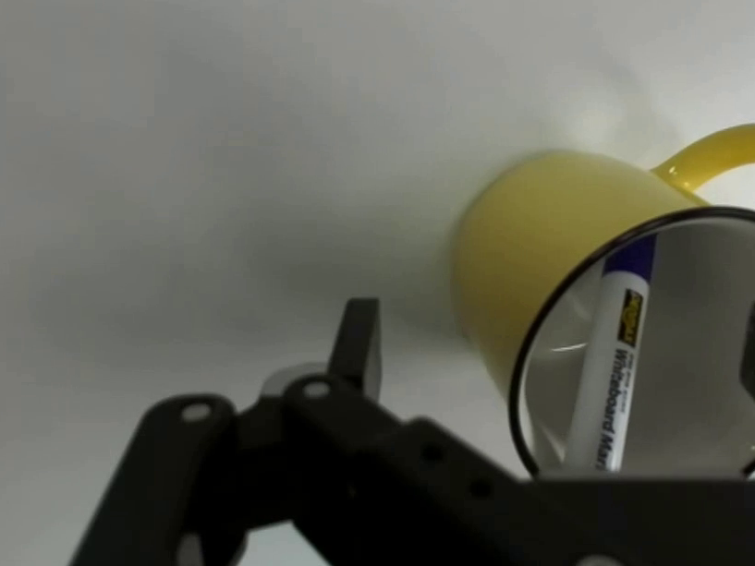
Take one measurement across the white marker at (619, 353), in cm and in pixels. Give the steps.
Actual span ≈ 1.4 cm
Endpoints: (587, 348), (638, 357)
Span in pixels = √((638 - 587)² + (357 - 348)²) = 52 px
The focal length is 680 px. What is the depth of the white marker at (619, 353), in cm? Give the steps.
Distance = focal length · actual span / span in pixels = 680 · 1.4 / 52 = 18.3 cm
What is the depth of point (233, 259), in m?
0.233
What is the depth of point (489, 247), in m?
0.220
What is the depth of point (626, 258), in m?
0.206
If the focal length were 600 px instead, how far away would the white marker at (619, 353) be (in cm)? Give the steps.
Distance = focal length · actual span / span in pixels = 600 · 1.4 / 52 = 16.2 cm
